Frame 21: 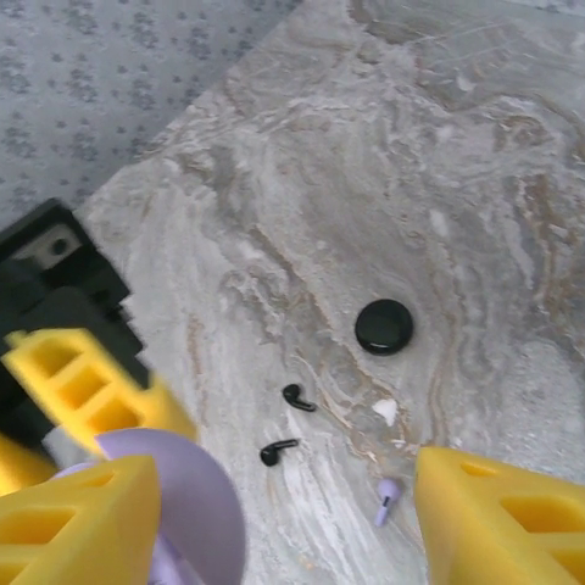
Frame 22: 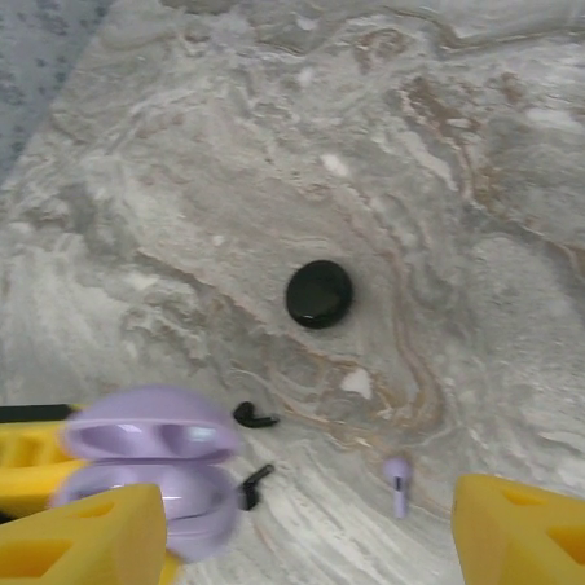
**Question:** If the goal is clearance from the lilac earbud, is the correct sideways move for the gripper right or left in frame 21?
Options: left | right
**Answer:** left

